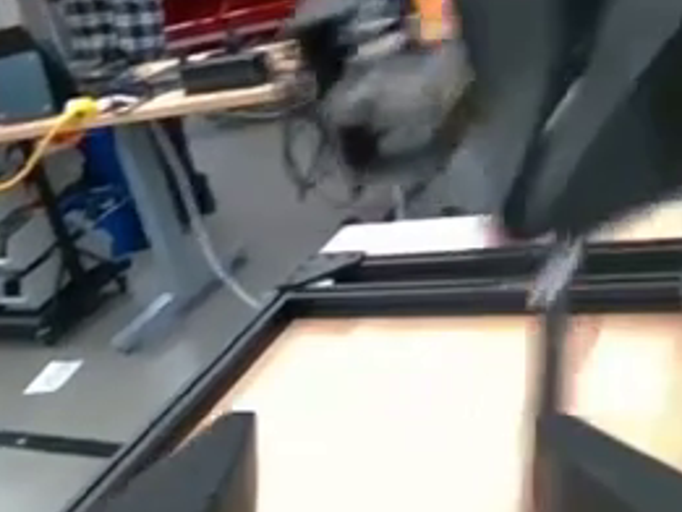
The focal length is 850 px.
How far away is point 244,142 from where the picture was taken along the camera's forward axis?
4.73 meters

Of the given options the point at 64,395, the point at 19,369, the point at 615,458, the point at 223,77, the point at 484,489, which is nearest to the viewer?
the point at 615,458

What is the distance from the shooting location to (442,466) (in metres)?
0.47

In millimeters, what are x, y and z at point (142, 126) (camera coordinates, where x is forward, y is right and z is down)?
(2818, -658, -425)

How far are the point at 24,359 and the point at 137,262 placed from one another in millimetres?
668

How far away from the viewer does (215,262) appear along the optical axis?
3.11 meters

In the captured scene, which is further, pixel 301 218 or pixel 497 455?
pixel 301 218

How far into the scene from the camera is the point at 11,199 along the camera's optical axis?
2918 millimetres

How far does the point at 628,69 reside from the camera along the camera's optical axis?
169 mm

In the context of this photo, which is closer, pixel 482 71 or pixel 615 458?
pixel 615 458

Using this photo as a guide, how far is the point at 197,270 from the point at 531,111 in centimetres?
292.9

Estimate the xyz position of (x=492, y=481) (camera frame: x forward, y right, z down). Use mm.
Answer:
(449, 81, 121)

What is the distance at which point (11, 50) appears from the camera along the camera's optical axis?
2544 mm

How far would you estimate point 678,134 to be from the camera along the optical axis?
182 mm

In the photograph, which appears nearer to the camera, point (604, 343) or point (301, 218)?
point (604, 343)

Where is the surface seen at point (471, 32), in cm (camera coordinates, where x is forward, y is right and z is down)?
(20.7, 3.1, -5.3)

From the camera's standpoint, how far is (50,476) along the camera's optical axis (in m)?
2.19

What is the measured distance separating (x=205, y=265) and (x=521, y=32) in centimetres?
293.9

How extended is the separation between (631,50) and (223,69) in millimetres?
2084

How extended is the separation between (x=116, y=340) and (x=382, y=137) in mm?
2784

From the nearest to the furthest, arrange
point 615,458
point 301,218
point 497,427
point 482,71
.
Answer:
1. point 615,458
2. point 482,71
3. point 497,427
4. point 301,218

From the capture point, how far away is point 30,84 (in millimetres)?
2553

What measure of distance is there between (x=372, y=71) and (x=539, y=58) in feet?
0.21
